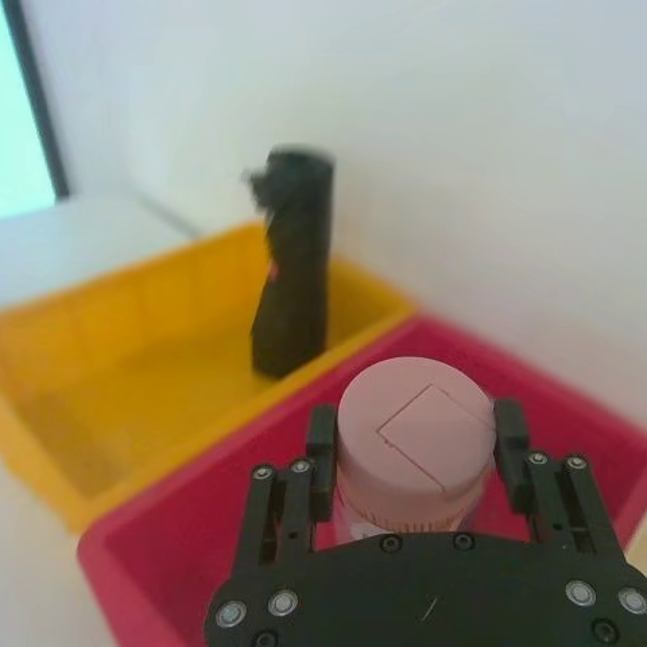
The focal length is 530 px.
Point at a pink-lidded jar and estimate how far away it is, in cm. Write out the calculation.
Position in the image: (414, 418)
Edge pixels: (339, 450), (492, 450)
Size in pixels = 492 - 339 = 153 px
True size: about 4.6 cm
Distance from the camera = focal length * true size / size in pixels = 530 * 4.6 / 153 = 15.9 cm
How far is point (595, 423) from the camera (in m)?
0.290
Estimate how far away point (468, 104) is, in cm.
28.5
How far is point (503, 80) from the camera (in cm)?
26.6
